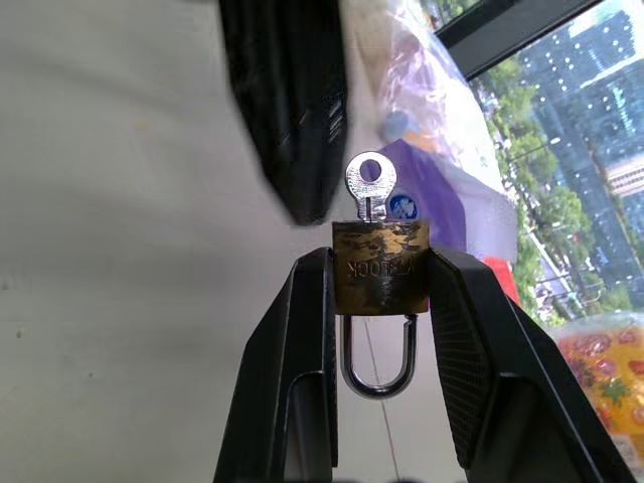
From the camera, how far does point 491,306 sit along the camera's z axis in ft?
0.222

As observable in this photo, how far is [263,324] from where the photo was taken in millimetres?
70

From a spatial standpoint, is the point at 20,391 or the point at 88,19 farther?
the point at 88,19

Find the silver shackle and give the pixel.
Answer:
(377,360)

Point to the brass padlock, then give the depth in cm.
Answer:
[381, 266], 9.4 cm

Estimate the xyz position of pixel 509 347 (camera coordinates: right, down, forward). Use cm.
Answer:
(3.0, 1.7, 6.2)

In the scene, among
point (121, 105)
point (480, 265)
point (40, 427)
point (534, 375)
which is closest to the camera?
point (534, 375)

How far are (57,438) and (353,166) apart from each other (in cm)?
12.9

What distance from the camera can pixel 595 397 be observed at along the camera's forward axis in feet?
1.144

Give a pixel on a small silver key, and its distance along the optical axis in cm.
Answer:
(369, 183), 10.2 cm

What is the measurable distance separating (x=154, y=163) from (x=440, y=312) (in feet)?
0.565

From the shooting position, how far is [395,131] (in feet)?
1.318

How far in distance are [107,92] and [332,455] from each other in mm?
208

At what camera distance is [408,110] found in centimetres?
40.5

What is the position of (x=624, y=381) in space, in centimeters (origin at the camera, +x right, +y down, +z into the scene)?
(26.4, 12.0, 33.8)

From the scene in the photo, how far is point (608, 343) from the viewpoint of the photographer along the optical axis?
343mm

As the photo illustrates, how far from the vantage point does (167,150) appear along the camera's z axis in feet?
0.699

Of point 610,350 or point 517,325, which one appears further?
point 610,350

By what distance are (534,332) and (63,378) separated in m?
0.147

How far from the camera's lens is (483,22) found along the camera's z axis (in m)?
0.606
